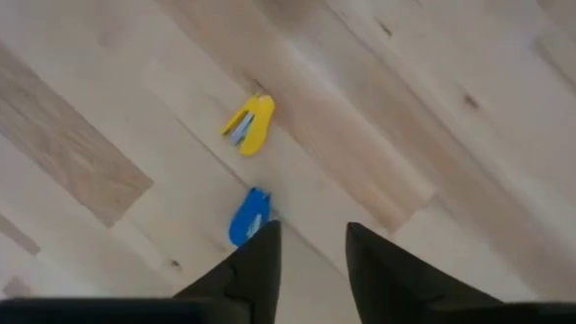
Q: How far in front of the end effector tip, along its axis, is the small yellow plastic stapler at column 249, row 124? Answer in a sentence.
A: The forward distance from the fingertips along the approach axis to the small yellow plastic stapler at column 249, row 124 is 10.7 centimetres.
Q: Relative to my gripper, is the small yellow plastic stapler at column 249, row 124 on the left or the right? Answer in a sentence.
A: In this image, the small yellow plastic stapler at column 249, row 124 sits on the gripper's left.
